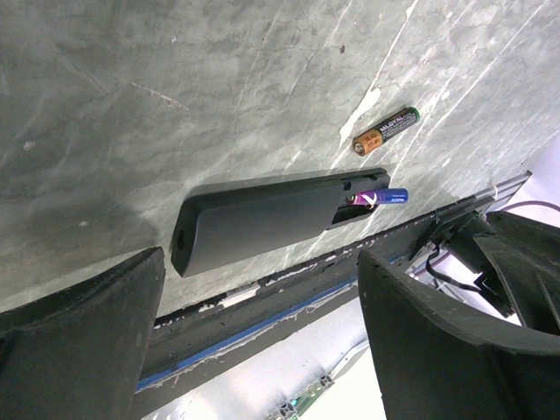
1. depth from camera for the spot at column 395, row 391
~101 mm
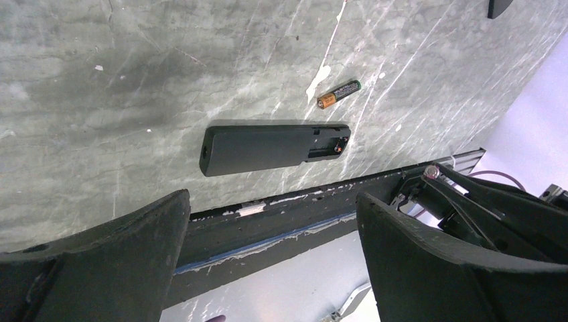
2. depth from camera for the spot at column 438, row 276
~71 mm
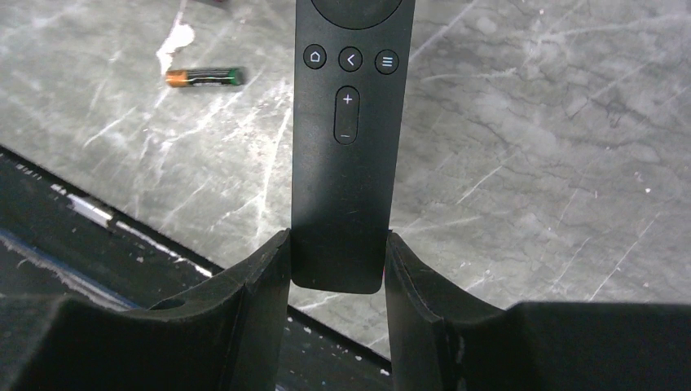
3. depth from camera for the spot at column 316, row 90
~118 mm
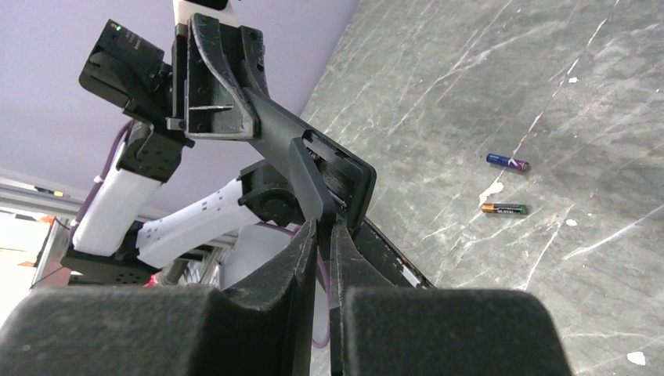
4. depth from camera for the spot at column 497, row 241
~342 mm
